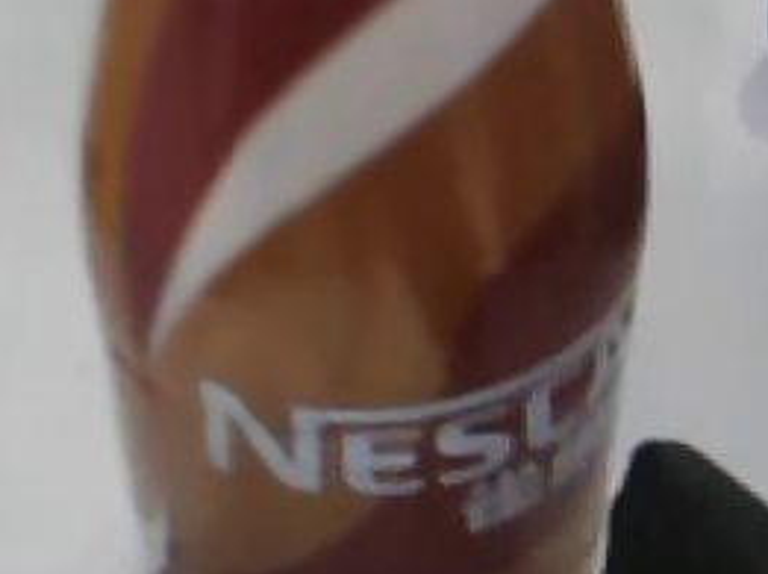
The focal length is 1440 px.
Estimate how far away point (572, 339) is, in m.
0.12
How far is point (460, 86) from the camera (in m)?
0.10
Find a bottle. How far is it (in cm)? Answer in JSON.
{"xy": [375, 204], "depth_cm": 10.8}
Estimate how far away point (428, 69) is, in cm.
10.3
